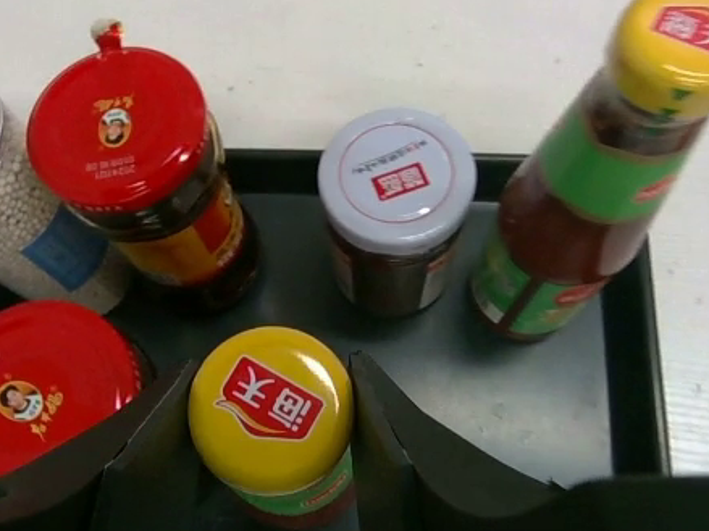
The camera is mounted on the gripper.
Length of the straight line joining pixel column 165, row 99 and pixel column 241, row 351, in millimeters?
128
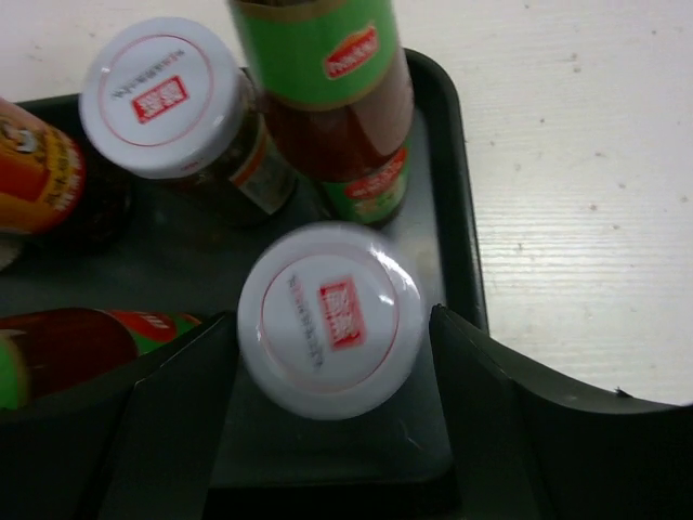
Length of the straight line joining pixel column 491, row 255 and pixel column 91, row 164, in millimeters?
216
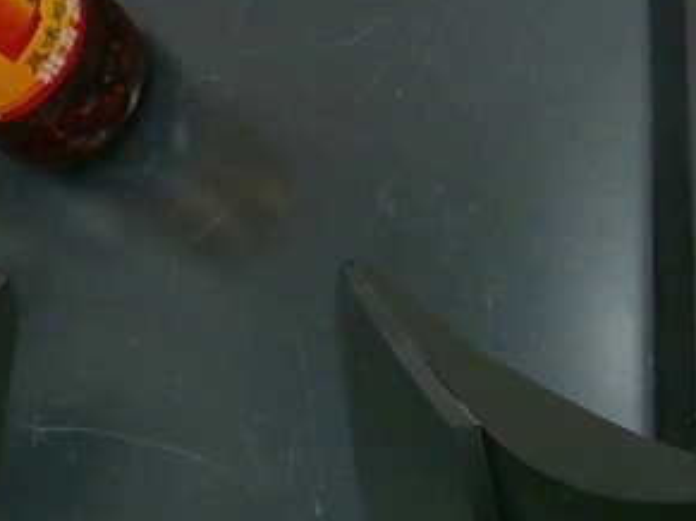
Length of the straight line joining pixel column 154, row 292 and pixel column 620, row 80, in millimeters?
154
